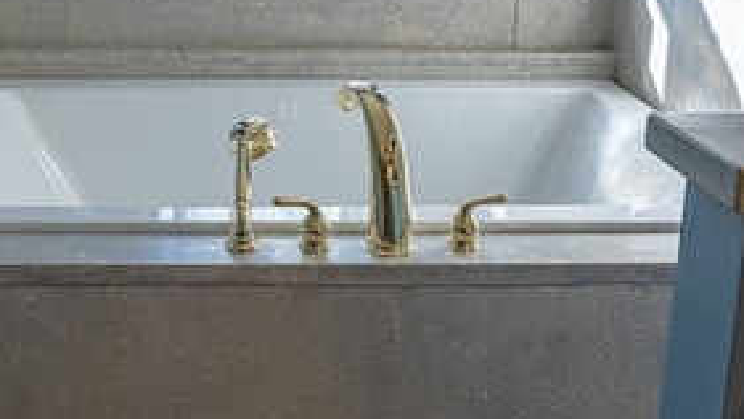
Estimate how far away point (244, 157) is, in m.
1.558
